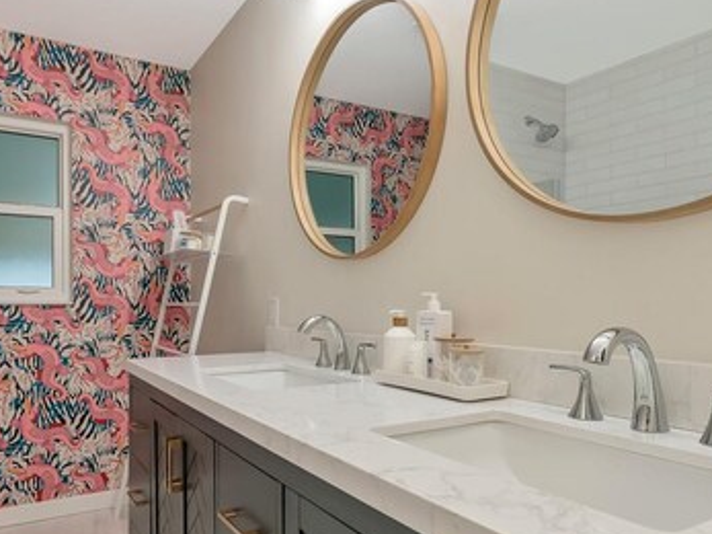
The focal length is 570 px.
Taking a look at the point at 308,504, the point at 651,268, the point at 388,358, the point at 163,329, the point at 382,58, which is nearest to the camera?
the point at 308,504

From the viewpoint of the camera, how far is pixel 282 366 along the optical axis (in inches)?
72.6

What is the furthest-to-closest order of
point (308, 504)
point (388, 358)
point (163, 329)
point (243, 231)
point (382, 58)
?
point (163, 329)
point (243, 231)
point (382, 58)
point (388, 358)
point (308, 504)

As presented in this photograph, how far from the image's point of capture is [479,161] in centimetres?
138

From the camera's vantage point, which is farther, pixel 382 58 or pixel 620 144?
pixel 382 58

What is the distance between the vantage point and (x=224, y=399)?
1112 millimetres

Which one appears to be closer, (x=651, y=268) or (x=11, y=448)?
(x=651, y=268)

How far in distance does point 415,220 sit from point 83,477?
243 cm

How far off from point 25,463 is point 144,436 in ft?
5.18

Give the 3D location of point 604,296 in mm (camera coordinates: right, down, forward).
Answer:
(450, 59, 1090)

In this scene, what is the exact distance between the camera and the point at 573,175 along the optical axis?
117 cm

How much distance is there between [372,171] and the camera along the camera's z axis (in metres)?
1.77

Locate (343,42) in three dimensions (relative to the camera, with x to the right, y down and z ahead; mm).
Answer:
(-51, -730, 1928)

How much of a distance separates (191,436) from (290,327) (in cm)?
94

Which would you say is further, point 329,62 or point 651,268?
point 329,62

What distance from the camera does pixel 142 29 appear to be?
9.39ft

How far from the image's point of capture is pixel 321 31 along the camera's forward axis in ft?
6.71

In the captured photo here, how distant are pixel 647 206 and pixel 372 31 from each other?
1.06m

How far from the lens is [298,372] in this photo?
1761 mm

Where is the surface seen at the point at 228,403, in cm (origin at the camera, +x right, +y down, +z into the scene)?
(-25, 26, 107)

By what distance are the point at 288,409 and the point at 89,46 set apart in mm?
2780

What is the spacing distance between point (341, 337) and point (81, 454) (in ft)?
6.51

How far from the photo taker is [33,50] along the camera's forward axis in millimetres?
2898
